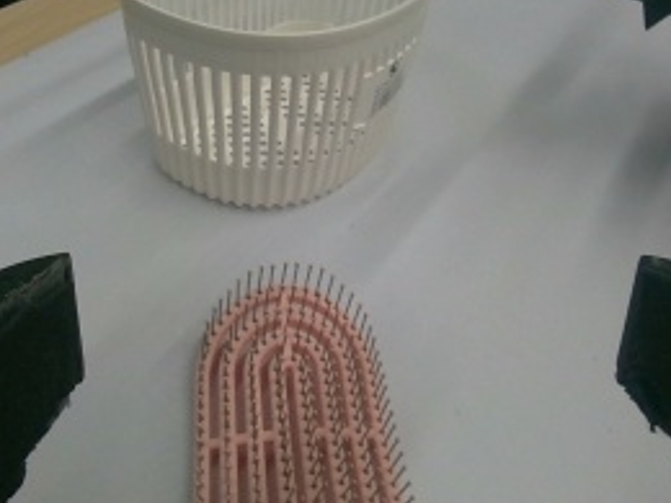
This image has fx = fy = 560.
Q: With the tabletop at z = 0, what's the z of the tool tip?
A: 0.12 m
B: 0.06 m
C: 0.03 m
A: A
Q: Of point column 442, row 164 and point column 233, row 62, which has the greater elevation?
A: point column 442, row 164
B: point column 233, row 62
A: B
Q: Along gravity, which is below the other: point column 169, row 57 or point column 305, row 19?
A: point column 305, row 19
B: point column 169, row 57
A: A
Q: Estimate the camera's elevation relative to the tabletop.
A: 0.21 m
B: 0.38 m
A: A
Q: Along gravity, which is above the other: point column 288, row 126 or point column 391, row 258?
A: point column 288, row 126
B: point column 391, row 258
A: A
